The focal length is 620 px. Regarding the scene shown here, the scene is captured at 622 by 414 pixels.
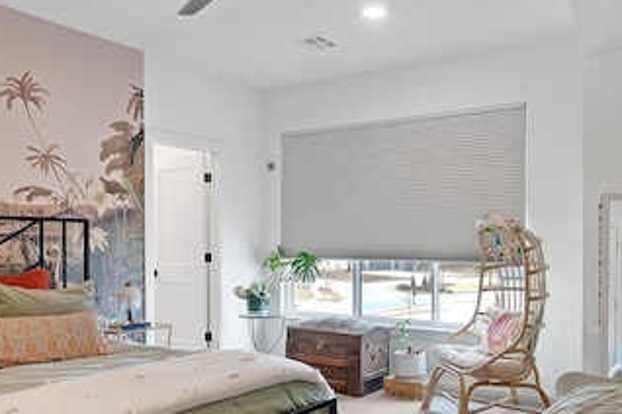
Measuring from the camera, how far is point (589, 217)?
410 centimetres

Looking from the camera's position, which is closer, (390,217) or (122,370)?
(122,370)

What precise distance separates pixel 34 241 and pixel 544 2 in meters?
3.62

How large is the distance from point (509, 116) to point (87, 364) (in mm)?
3532

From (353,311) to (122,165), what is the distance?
7.97 feet

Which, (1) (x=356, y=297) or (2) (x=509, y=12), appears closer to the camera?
(2) (x=509, y=12)

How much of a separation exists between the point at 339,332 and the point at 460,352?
1303 mm

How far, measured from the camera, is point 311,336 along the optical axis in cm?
518

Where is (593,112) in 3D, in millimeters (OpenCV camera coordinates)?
(1895, -629, 4103)

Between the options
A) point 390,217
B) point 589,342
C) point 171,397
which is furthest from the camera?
point 390,217

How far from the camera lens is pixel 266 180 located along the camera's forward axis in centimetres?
622

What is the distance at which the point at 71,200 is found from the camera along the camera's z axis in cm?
447

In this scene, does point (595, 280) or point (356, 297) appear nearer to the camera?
point (595, 280)

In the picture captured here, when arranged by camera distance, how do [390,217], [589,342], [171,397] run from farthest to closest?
[390,217], [589,342], [171,397]

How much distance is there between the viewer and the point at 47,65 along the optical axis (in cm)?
438

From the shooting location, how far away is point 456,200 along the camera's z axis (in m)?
5.07

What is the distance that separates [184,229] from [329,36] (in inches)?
92.3

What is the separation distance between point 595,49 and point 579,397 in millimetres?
2660

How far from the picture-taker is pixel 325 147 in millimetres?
5857

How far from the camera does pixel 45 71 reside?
14.3ft

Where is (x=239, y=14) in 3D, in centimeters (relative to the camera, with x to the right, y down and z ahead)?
(-45, -124, 419)

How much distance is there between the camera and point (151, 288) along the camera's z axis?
5076 millimetres

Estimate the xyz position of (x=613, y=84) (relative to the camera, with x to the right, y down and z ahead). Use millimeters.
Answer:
(1986, -795, 4028)
